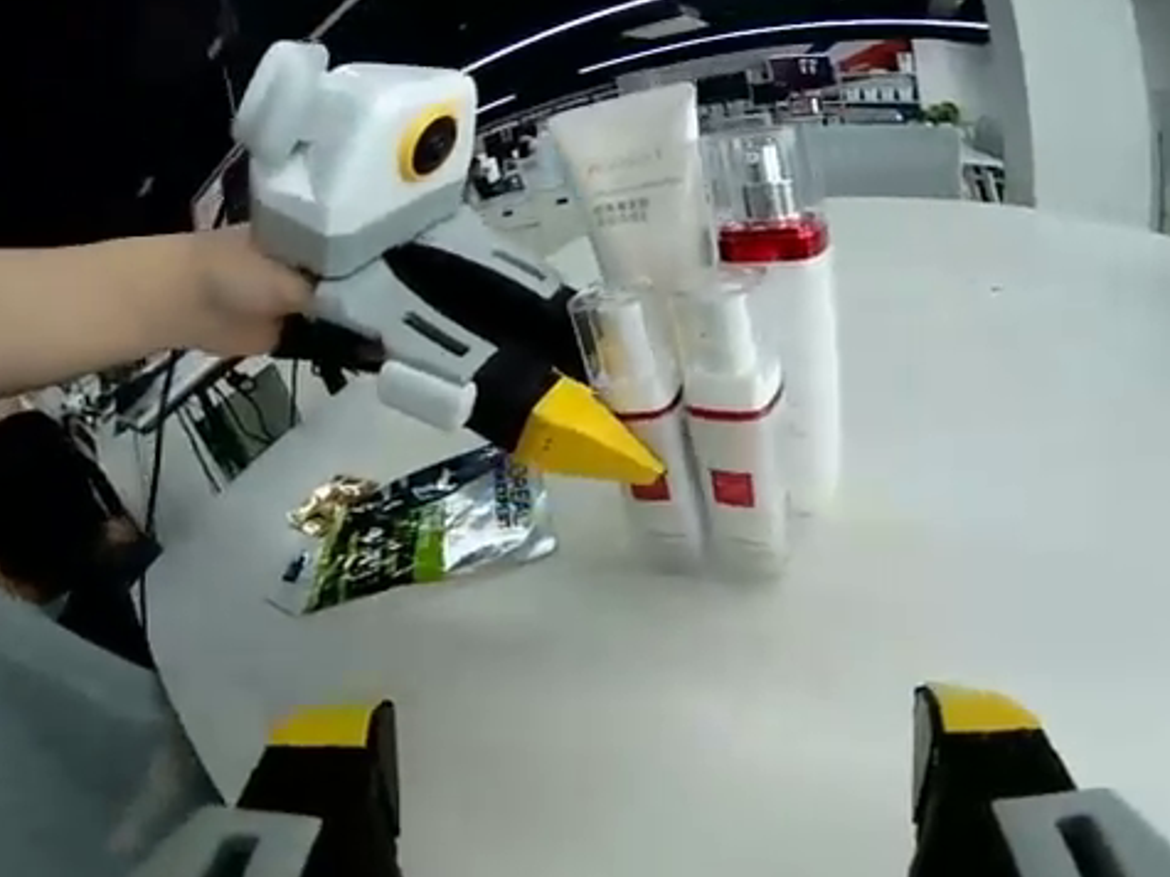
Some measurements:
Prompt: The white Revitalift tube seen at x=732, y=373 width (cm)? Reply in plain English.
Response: 2.8 centimetres or so.

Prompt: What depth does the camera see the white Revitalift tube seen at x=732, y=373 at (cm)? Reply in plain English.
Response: The depth is 15.5 centimetres.

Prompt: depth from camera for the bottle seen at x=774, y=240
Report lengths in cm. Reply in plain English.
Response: Roughly 15.9 centimetres from the viewpoint.

